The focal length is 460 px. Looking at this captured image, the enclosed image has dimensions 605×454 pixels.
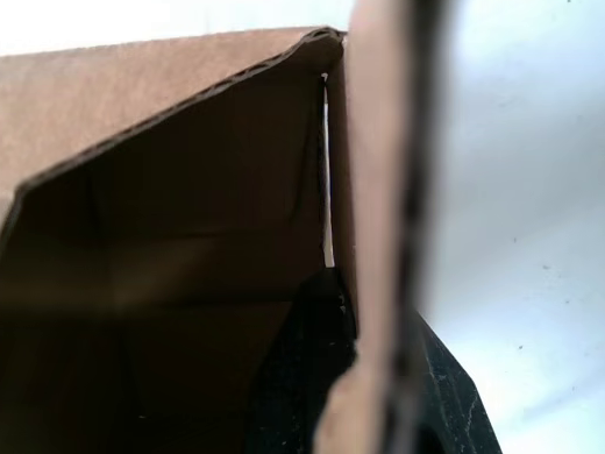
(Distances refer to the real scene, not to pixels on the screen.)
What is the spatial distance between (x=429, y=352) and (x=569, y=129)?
0.122 metres

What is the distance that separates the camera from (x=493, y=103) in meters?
0.151

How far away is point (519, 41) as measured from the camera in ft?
0.491

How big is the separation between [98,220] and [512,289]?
0.139 metres

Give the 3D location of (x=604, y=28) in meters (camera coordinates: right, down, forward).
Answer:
(0.099, -0.065, 0.151)

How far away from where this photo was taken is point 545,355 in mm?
166

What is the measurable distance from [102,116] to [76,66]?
0.41 inches

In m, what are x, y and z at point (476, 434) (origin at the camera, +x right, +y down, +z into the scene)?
(0.024, 0.029, 0.062)

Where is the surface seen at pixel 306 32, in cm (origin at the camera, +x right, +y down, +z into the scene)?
(0.1, -2.7, 6.4)

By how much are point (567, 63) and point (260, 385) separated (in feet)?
0.488

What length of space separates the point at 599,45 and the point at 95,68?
0.528ft

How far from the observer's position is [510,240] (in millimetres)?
160

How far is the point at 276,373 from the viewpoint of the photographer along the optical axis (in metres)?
0.067

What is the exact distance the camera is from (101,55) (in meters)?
0.059

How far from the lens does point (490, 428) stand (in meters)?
0.064

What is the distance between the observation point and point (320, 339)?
0.232ft

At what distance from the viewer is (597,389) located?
0.169 m
